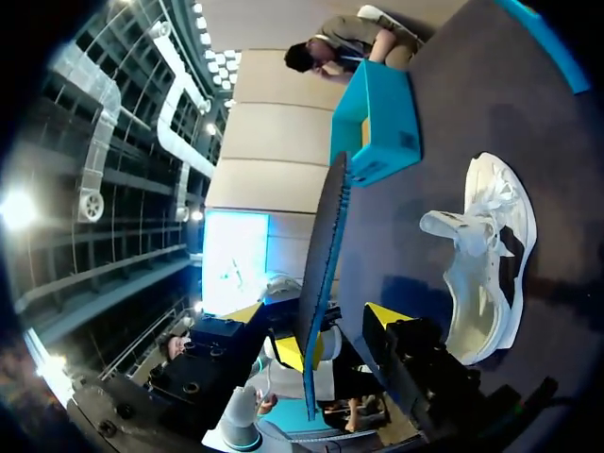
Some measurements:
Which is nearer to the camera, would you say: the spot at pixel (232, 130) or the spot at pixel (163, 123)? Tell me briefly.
Closer: the spot at pixel (232, 130)
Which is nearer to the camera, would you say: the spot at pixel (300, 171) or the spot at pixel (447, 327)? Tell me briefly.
Closer: the spot at pixel (447, 327)
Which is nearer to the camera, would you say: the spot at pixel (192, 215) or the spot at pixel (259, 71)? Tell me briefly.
Closer: the spot at pixel (259, 71)
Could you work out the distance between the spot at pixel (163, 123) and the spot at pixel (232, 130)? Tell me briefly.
Close to 10.4 feet.
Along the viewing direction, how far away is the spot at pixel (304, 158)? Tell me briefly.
Depth: 7.2 feet.
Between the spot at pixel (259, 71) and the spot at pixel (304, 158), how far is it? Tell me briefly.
Close to 4.6 feet.
